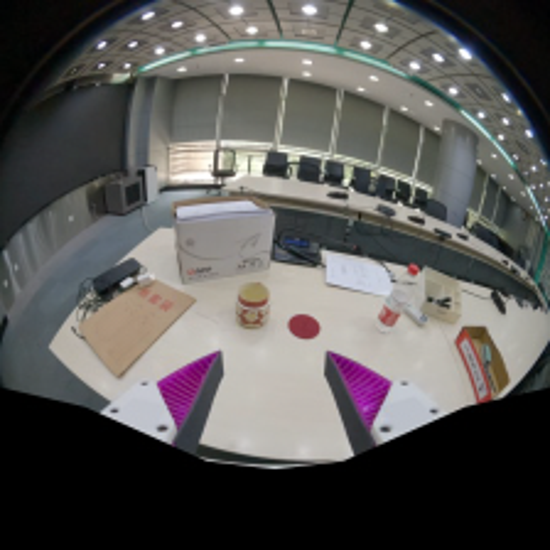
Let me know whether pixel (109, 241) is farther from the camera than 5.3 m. No.
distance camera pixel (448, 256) The camera sees pixel (448, 256) at a depth of 2.10 m.
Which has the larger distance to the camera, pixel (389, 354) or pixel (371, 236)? Out of pixel (389, 354) and pixel (371, 236), the one further from the camera is pixel (371, 236).
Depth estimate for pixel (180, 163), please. Relative to the camera, pixel (180, 163) sits at a depth of 4.38 m.
